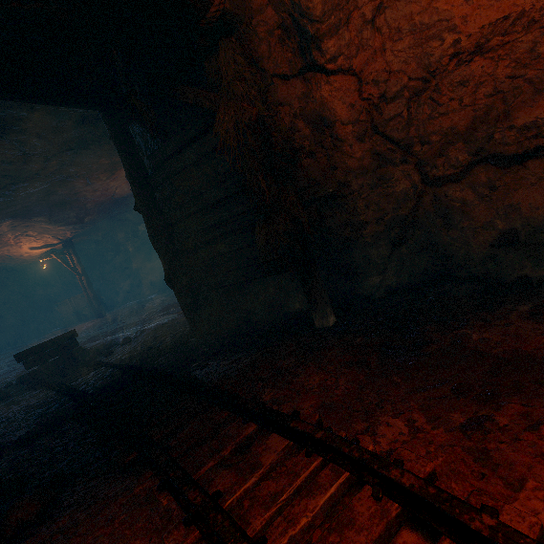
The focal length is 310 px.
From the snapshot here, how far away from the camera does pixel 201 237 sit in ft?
17.5

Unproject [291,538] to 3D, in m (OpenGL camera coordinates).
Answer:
(0.09, -1.26, -1.39)

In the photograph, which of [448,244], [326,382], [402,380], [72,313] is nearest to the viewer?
[402,380]

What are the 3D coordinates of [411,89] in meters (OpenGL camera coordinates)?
(1.49, 1.94, -3.36)

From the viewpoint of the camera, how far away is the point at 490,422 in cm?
176

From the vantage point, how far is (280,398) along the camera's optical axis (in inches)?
104

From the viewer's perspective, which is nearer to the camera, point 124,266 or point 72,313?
point 72,313

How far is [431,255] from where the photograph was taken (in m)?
4.03

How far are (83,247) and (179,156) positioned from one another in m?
21.0

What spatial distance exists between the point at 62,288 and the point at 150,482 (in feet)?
85.6

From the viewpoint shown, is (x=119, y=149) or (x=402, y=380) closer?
(x=402, y=380)

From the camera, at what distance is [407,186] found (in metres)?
3.85

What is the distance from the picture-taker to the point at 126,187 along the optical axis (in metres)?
12.6

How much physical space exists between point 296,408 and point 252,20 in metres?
4.16

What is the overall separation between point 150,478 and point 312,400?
134 centimetres

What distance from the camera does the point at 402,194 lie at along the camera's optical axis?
12.9 ft

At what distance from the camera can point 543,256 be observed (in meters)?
3.13

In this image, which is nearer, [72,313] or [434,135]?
[434,135]

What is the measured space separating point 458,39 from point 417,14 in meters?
0.48

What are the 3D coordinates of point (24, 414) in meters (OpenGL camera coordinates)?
(-3.70, -2.13, -4.48)

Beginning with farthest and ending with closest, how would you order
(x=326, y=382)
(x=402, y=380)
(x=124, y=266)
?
(x=124, y=266) > (x=326, y=382) > (x=402, y=380)

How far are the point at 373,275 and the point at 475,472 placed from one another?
3.06 meters

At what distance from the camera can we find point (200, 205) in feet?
16.6
